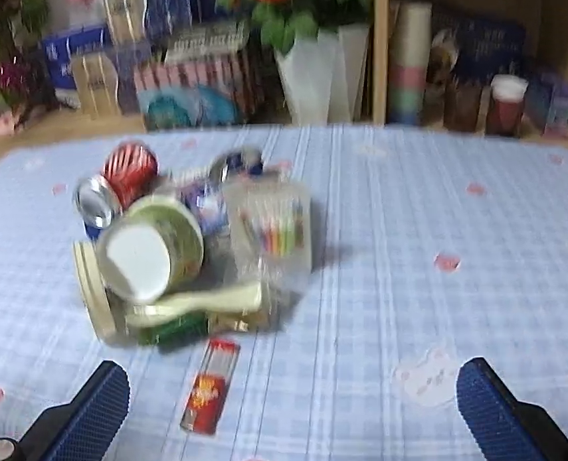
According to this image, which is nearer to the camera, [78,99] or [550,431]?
[550,431]

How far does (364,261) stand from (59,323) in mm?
314

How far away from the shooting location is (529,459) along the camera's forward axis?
0.216ft

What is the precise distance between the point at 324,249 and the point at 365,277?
0.193ft

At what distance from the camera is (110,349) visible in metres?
0.33

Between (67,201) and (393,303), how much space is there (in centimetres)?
47.2

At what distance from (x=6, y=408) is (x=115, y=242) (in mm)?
186

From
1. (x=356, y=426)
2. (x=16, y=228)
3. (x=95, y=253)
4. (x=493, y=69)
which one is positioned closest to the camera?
(x=356, y=426)

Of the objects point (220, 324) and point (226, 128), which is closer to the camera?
point (220, 324)

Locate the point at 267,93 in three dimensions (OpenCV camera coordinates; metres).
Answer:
(-0.037, -0.296, 0.848)

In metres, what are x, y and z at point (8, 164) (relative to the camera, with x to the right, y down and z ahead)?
(-0.569, -0.143, 0.703)

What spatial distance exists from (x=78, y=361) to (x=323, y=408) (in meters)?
0.22

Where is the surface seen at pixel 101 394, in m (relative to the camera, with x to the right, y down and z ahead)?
(-0.047, 0.041, 0.091)

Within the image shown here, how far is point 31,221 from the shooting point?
20.18 inches

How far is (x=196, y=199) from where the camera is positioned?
38.4cm

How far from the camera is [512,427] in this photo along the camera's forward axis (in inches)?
2.94

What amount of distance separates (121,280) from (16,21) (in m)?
1.12

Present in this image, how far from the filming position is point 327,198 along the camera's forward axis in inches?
19.64

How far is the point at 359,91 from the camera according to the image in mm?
690

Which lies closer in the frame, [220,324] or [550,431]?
[550,431]

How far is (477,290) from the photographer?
1.176ft

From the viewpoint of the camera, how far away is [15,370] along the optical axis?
12.23 inches

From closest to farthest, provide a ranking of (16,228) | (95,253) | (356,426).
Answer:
(356,426) → (95,253) → (16,228)
